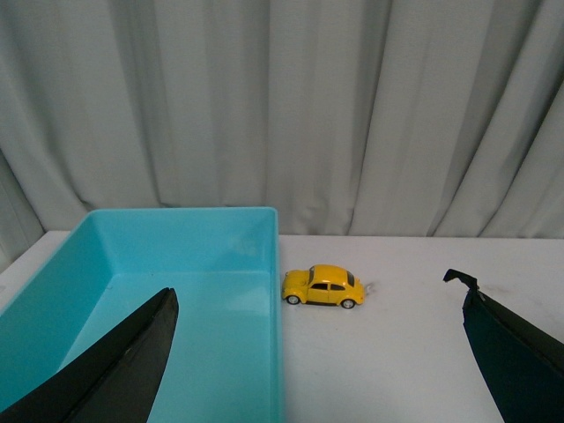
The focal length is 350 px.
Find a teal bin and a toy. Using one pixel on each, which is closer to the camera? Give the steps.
Teal bin: at (241, 383), depth ≈ 35.0 cm
Toy: at (326, 284), depth ≈ 43.1 cm
Comparison: 35.0 < 43.1
Closer to the camera: teal bin
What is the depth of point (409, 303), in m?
0.455
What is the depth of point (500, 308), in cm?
8.8
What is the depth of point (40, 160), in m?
0.489
